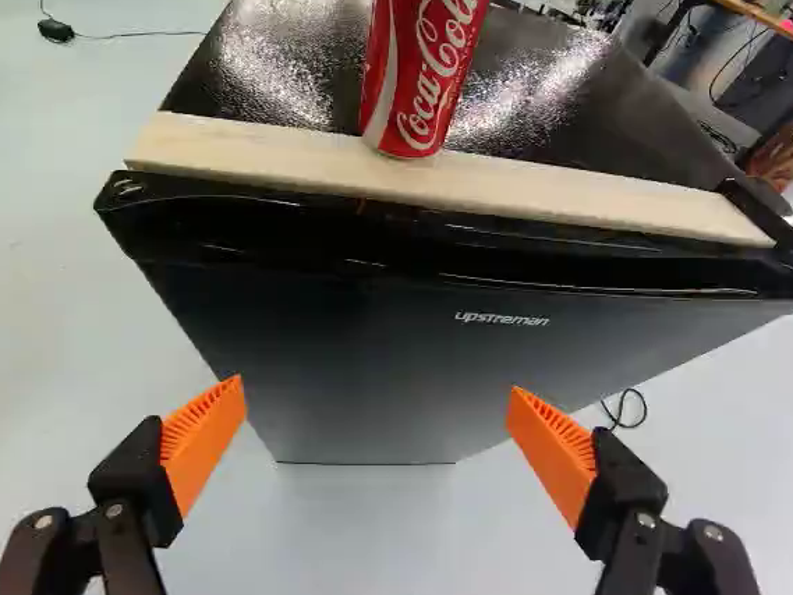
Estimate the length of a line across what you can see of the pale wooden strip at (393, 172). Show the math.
True size ≈ 42.8 cm
Edge pixels: (136, 139), (749, 219)
Size in pixels = √((749 - 136)² + (219 - 139)²) = 618 px
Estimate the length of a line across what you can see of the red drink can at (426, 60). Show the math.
True size ≈ 5.7 cm
Edge pixels: (367, 53), (469, 66)
Size in pixels = √((469 - 367)² + (66 - 53)²) = 103 px
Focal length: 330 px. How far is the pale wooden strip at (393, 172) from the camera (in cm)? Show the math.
Depth = focal length · true size / size in pixels = 330 · 42.8 / 618 = 22.9 cm
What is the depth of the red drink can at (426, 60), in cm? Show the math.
Depth = focal length · true size / size in pixels = 330 · 5.7 / 103 = 18.3 cm
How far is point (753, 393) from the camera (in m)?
1.200
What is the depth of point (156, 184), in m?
0.181
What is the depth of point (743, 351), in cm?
130.2
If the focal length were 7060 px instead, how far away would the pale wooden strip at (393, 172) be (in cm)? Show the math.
Depth = focal length · true size / size in pixels = 7060 · 42.8 / 618 = 488.9 cm
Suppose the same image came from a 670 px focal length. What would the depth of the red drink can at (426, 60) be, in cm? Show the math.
Depth = focal length · true size / size in pixels = 670 · 5.7 / 103 = 37.1 cm
